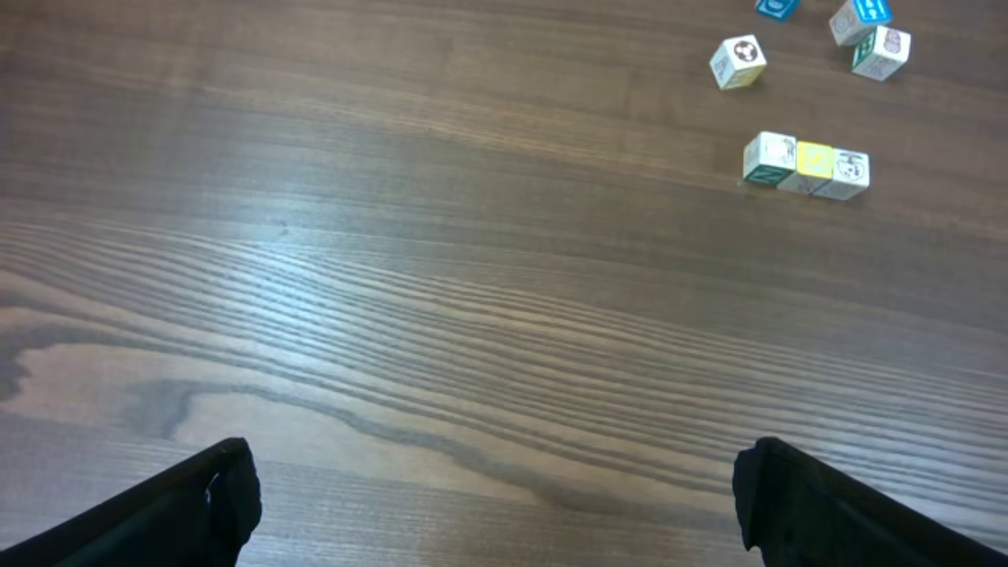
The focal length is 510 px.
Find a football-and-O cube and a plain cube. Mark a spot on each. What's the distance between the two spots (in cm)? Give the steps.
Football-and-O cube: pixel (852, 164), depth ≈ 40.9 cm
Plain cube: pixel (772, 150), depth ≈ 40.9 cm
Difference in the image plane ≈ 6.7 cm
Depth difference = 40.9 − 40.9 = 0.0 cm
Distance = √(difference in the image plane² + depth difference²) = √(6.7² + 0.0²) = 6.7 cm
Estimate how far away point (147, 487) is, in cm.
7.1
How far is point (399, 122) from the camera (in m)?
0.43
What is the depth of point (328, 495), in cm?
35.6
